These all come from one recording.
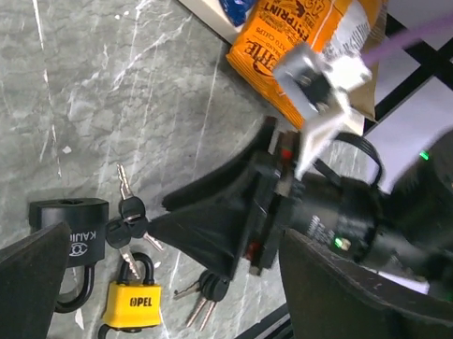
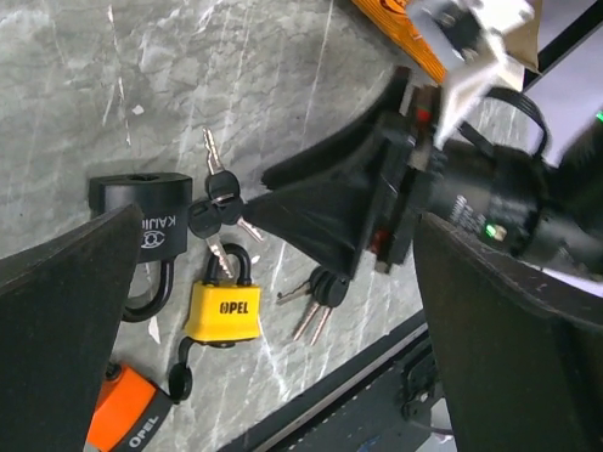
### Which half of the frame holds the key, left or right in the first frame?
left

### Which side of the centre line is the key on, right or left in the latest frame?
left

